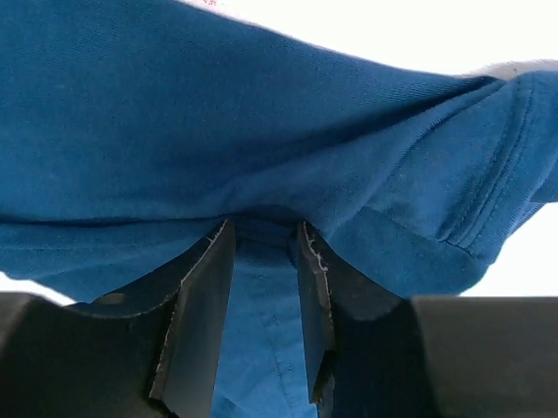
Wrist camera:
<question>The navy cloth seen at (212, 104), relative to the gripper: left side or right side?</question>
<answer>Left.</answer>
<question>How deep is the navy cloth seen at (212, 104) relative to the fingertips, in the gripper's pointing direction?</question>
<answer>Roughly 0.6 in.</answer>
